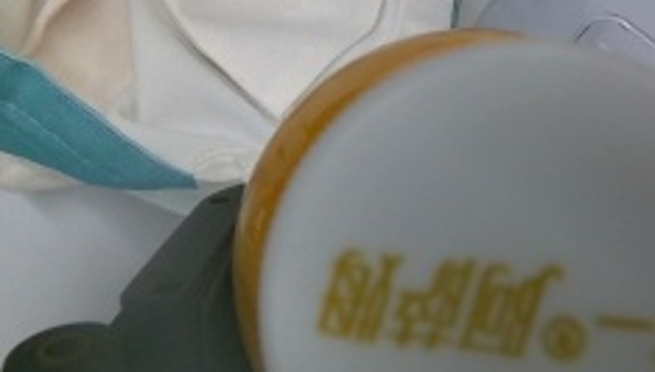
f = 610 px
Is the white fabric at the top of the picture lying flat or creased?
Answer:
Creased and folded
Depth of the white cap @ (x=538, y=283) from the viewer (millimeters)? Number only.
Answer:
59
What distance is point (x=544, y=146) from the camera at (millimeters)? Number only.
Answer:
59
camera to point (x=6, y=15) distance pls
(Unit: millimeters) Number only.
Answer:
280
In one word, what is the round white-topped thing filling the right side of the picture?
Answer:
Lid
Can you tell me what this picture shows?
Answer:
A close-up of a round white top with gold lettering and an amber-coloured rim, with a dark grey gripper-like part at the lower left and white and teal fabric behind.
